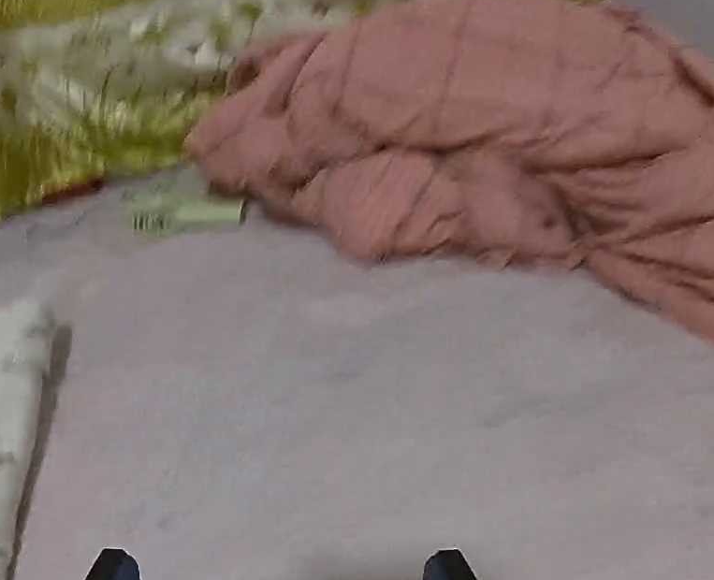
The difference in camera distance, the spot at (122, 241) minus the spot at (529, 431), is 337mm.
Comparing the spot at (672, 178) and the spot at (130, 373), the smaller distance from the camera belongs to the spot at (130, 373).
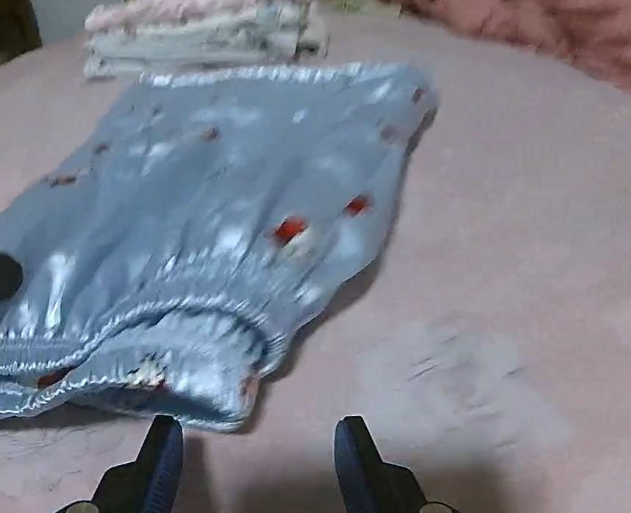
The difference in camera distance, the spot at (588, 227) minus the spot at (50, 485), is 141mm.
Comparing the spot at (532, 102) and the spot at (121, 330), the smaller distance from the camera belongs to the spot at (121, 330).
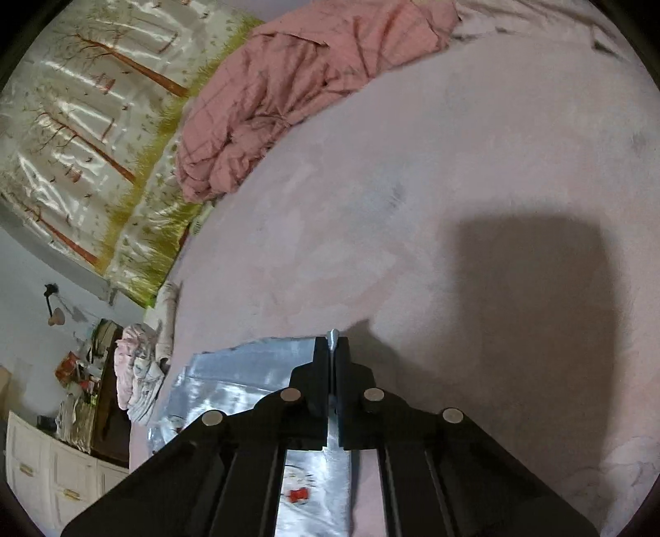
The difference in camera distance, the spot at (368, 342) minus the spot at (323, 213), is -95mm.
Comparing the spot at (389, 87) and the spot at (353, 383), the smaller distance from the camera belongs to the spot at (353, 383).
